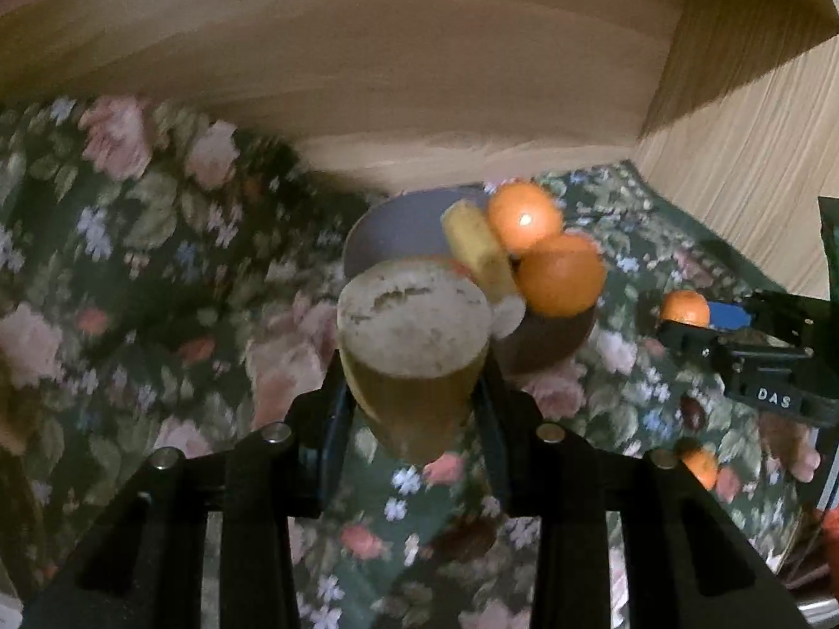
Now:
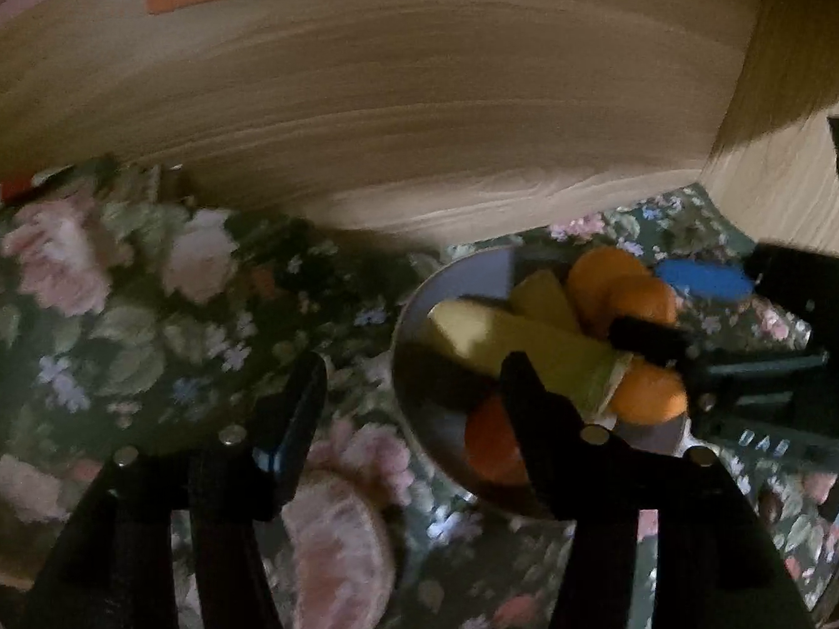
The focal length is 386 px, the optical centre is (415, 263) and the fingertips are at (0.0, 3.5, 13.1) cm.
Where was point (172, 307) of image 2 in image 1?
[188, 185]
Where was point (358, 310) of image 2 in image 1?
[321, 229]
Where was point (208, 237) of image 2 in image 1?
[219, 142]
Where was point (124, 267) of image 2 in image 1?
[161, 149]
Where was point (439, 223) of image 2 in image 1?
[391, 171]
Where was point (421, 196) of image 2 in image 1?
[377, 147]
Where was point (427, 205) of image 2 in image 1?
[383, 155]
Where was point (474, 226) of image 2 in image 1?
[419, 176]
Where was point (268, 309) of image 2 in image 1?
[253, 206]
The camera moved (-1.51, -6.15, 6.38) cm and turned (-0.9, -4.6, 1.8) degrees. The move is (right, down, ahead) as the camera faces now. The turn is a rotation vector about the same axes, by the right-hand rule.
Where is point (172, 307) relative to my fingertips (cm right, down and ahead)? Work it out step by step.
Same point in image 1: (188, 185)
Lens distortion: too large to triangulate
Depth: about 13.4 cm
Right of the camera: about -9.9 cm
Down from the camera: about 1.8 cm
Offset = (right, down, depth) - fingertips = (-9.9, 1.8, 13.4) - (0.0, 3.5, 13.1) = (-9.9, -1.7, 0.3) cm
Between the fingers? no
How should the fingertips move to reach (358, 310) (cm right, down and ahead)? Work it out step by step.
Same point in image 1: (321, 229)
Lens distortion: small
Corrected for the turn = (321, 229) rotated by (0.9, 4.6, -1.8) degrees = (352, 226)
Parallax in y = 226 - 310 = -84 px
Pixels from centre = 226 - 263 = -37 px
Depth = (focal length * move down - pixels from centre * move ahead) / parallax = (386 * (-6.15) - (-37) * 6.38) / (-84) = (-2373.9 - (-236.06)) / (-84) = -2137.84 / (-84) = 25.5 cm
Right of the camera = (x - centre x) * depth / focal length = (358 - 415) * 25.5 / 386 = -3.8 cm
Down from the camera = (y - centre y) * depth / focal length = (310 - 263) * 25.5 / 386 = 3.1 cm
Offset = (right, down, depth) - fingertips = (-3.8, 3.1, 25.5) - (0.0, 3.5, 13.1) = (-3.8, -0.4, 12.4) cm
Between the fingers? no
